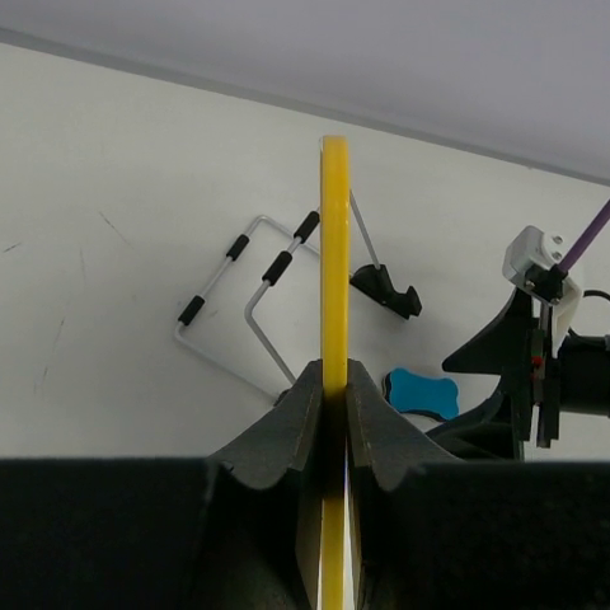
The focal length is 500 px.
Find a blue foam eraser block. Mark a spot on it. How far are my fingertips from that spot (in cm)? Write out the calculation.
Where the fingertips would meet: pixel (334, 370), depth ≈ 14.9 cm
Blue foam eraser block: pixel (418, 394), depth ≈ 45.1 cm
Ahead = object depth - fingertip depth = 45.1 - 14.9 = 30.2 cm
Right of the fingertips ≈ 7.3 cm
Down from the fingertips ≈ 5.6 cm
Distance = √(ahead² + right² + down²) = √(30.2² + 7.3² + 5.6²) = 31.6 cm
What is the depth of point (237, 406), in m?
0.40
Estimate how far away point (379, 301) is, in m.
0.49
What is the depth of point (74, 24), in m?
0.48
